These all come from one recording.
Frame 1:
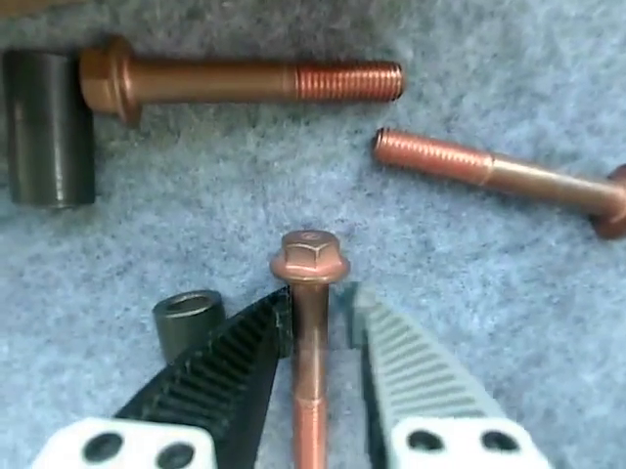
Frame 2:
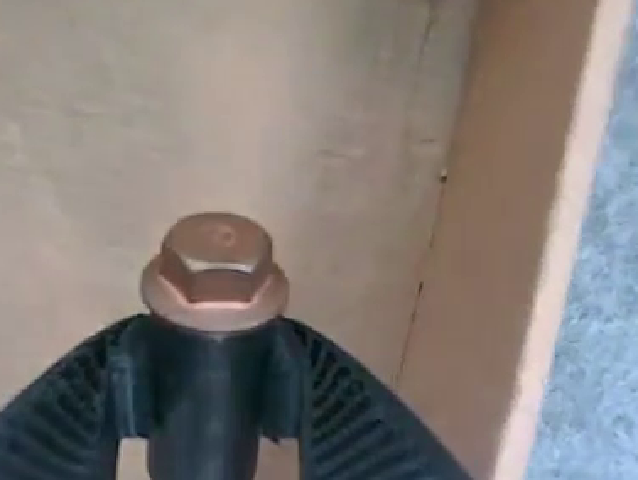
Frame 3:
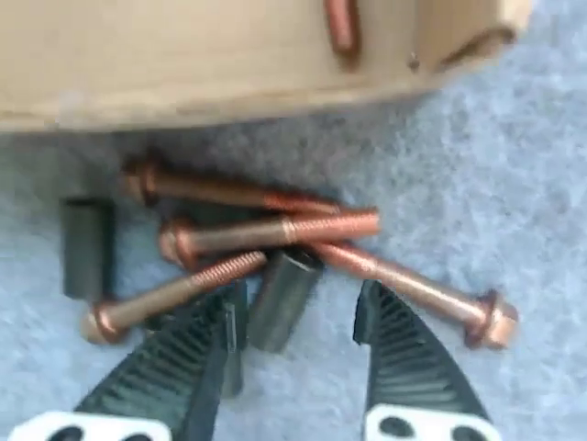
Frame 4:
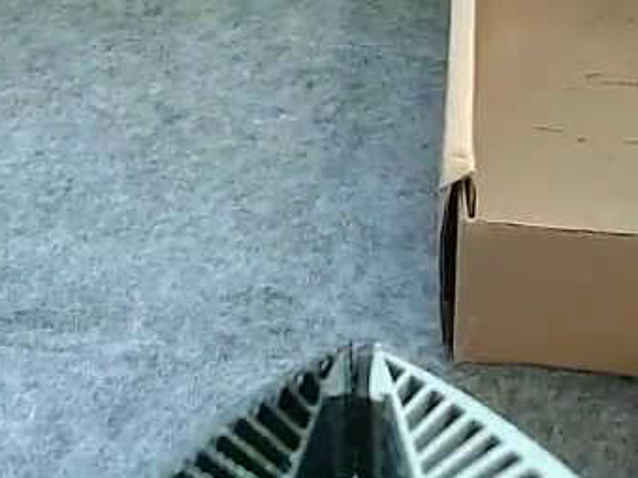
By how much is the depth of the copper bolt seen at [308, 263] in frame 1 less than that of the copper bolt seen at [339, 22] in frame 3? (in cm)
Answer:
2.7 cm
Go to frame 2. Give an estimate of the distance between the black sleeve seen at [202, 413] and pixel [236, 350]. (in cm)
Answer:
1.2 cm
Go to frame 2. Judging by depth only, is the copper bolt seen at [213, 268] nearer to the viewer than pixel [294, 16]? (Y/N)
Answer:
Y
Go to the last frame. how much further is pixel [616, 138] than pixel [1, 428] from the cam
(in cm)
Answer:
3.6 cm
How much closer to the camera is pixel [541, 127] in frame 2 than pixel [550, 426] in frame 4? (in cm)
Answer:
6.6 cm
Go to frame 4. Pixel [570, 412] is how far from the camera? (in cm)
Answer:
18.9 cm
